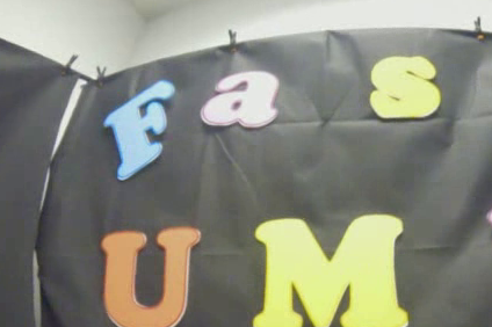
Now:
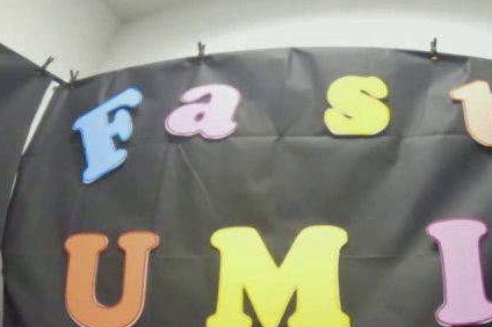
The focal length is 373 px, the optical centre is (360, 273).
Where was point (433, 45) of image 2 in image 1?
[477, 24]
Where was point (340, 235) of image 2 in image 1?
[395, 225]
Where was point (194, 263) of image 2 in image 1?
[239, 259]
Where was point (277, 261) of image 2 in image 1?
[328, 254]
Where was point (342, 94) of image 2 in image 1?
[388, 76]
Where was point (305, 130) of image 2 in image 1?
[351, 114]
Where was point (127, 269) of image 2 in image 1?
[167, 267]
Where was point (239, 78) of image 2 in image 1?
[276, 64]
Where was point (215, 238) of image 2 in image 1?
[260, 231]
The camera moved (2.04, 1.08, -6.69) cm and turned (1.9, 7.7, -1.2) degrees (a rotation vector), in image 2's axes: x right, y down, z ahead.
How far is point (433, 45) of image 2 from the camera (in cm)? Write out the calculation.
In image 1: (477, 24)
Lens distortion: too large to triangulate
Depth by eye ~ 116.6 cm
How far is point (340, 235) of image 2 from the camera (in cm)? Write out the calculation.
In image 1: (395, 225)
Lens distortion: too large to triangulate
Depth by eye ~ 96.0 cm
